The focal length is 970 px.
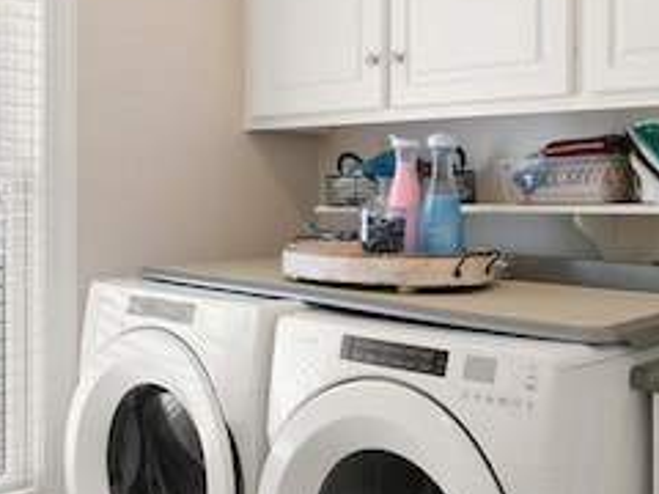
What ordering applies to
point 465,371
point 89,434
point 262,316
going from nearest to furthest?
point 465,371 < point 262,316 < point 89,434

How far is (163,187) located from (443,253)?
921mm

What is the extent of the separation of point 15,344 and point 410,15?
124cm

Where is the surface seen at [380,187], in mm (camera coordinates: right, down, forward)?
(142, -162, 2603)

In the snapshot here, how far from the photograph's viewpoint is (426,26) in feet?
7.41

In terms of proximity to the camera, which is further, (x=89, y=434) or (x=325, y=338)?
(x=89, y=434)

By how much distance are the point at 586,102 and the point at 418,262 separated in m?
0.49

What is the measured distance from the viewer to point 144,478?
2.34 meters

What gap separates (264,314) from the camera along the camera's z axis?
194 centimetres

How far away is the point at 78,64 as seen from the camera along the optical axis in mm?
2470

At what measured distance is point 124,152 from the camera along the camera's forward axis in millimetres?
2574

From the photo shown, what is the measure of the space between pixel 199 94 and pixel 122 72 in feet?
0.76

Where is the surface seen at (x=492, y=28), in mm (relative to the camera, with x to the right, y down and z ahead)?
(368, -492, 2117)

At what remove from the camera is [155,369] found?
84.0 inches

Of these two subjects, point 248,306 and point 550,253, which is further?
point 550,253

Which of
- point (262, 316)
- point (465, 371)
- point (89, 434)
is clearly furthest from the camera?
point (89, 434)

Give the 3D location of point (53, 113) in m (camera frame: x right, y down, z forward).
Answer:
(-0.66, -0.33, 2.45)

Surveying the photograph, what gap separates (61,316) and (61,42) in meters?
0.68

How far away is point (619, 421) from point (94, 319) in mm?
1285

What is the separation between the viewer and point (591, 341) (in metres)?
1.53

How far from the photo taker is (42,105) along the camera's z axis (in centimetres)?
243

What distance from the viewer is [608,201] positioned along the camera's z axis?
2.11 metres

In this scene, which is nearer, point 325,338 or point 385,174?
point 325,338
